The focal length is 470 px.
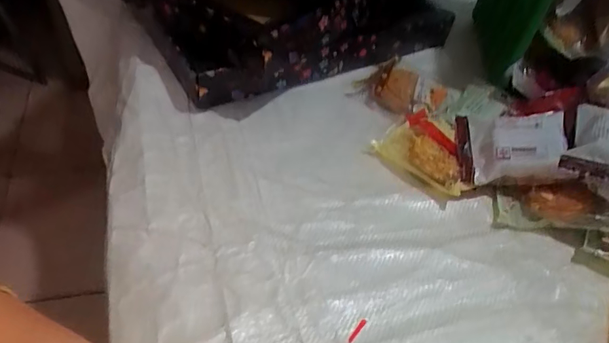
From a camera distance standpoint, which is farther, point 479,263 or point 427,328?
point 479,263

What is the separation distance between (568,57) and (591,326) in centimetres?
31.1

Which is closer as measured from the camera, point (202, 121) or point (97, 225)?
point (202, 121)

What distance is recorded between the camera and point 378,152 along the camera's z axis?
1.904ft

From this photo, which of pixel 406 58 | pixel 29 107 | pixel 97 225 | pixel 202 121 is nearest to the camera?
pixel 202 121

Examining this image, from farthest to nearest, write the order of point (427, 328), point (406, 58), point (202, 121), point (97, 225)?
1. point (97, 225)
2. point (406, 58)
3. point (202, 121)
4. point (427, 328)

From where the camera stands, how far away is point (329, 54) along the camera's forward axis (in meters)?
0.642

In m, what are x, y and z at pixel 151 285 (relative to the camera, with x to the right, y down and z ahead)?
(-0.142, 0.105, 0.439)

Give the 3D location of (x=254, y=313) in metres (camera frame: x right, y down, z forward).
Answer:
(-0.046, 0.130, 0.433)

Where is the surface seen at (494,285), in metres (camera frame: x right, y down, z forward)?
(0.189, 0.114, 0.471)

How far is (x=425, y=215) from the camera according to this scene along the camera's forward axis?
1.728 feet

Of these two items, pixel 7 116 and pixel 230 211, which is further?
pixel 7 116

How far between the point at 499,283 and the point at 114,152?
0.460m

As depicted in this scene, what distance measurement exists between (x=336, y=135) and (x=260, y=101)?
0.117 meters

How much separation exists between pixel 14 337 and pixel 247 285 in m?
0.223

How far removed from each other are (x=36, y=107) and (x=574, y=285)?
1503 millimetres

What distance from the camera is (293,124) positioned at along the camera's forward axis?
61.8 centimetres

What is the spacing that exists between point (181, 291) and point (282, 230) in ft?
0.395

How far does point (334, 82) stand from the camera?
67.0 cm

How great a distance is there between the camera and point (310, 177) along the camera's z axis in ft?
1.827

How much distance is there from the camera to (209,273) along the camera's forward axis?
456 millimetres

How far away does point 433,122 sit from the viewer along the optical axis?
1.875ft

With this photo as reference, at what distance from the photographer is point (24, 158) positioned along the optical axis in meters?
1.311
